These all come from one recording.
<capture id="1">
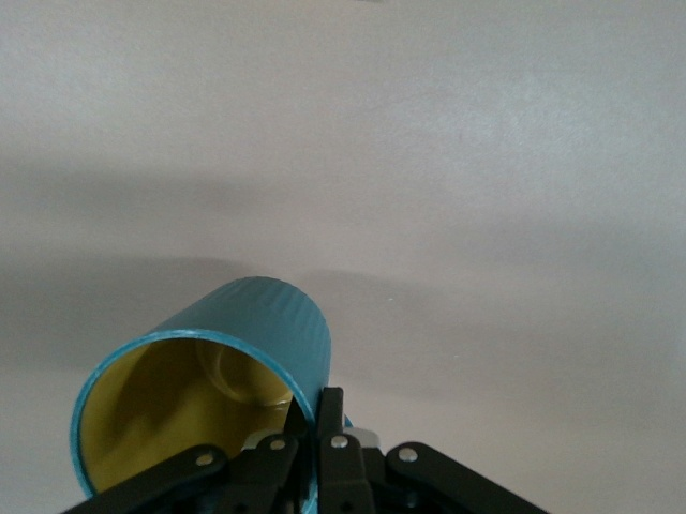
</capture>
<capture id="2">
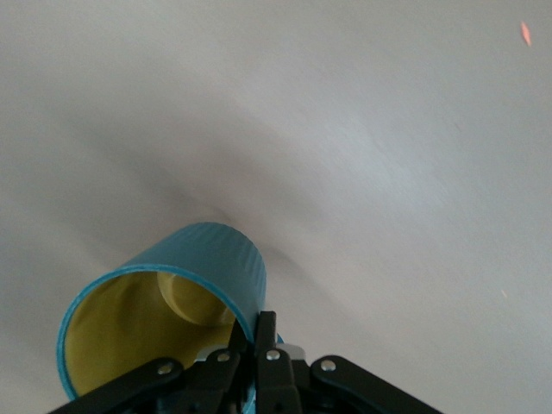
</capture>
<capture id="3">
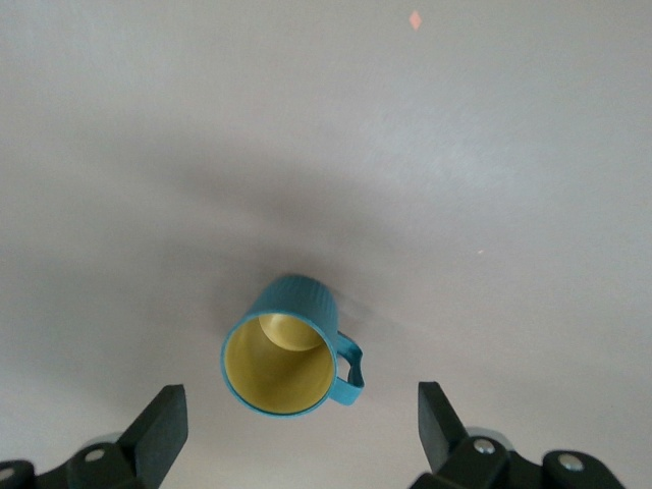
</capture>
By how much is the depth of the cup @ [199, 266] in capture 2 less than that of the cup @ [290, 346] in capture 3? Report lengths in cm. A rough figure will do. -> 22 cm
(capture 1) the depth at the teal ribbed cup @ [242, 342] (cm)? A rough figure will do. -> ~13 cm
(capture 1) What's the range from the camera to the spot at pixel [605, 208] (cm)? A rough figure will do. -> ~29 cm
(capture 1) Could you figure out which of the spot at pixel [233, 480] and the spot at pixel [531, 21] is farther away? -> the spot at pixel [531, 21]
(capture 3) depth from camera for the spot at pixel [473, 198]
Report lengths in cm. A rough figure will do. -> ~33 cm
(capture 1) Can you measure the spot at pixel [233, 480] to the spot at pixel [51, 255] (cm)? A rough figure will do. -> ~24 cm
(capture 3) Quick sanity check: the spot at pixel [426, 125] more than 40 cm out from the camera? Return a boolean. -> false
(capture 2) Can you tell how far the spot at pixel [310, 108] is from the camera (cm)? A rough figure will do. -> ~24 cm
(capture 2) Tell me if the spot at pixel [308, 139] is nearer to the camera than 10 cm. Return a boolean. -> false
